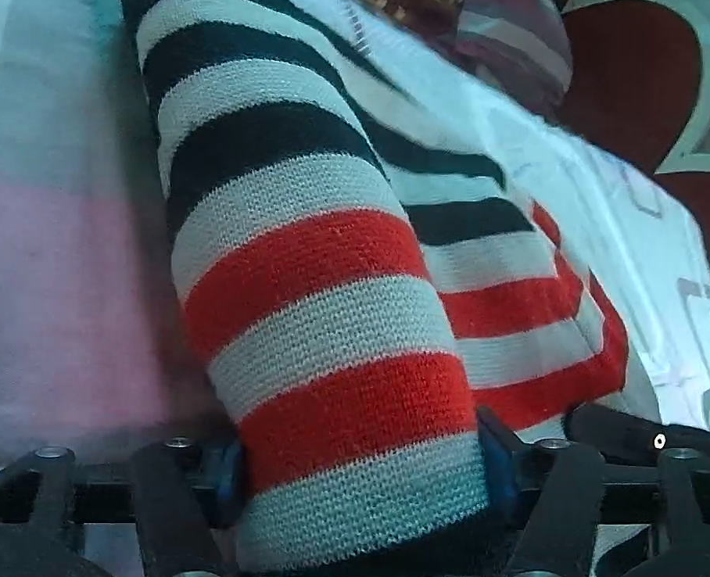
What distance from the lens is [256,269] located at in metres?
0.120

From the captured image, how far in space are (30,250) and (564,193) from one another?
46.9cm

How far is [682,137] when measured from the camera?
4.818ft

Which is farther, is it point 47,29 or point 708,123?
point 708,123

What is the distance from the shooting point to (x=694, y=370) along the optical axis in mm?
612

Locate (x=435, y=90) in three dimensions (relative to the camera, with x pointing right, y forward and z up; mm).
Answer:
(56, 393, 140)

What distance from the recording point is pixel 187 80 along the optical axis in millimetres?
137

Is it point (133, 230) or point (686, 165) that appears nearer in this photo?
point (133, 230)

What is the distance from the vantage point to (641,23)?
1.540 metres

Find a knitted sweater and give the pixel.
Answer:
(289, 221)

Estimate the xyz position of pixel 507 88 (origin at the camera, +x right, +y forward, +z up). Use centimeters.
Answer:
(41.4, 148.3, 54.4)

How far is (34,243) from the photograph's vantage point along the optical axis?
5.46 inches

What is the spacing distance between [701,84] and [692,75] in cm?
3.8

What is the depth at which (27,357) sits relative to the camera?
5.00 inches

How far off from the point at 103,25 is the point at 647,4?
1.873 m

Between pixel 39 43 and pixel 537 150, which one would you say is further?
pixel 537 150

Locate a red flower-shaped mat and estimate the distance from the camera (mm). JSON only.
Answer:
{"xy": [632, 80], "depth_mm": 1559}

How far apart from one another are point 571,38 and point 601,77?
0.622ft

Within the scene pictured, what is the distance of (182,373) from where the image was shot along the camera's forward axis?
0.158 metres
